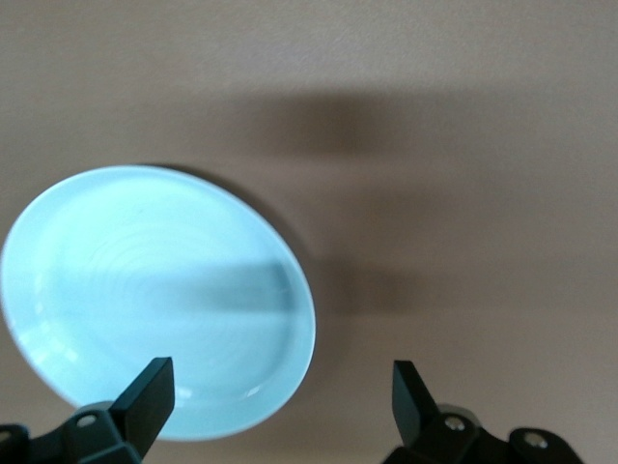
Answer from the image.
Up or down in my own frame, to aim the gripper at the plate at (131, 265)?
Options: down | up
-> up
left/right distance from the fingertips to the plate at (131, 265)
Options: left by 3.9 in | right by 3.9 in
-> left by 3.9 in
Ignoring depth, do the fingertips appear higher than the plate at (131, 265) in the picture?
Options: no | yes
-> no
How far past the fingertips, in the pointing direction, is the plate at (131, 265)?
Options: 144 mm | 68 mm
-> 68 mm
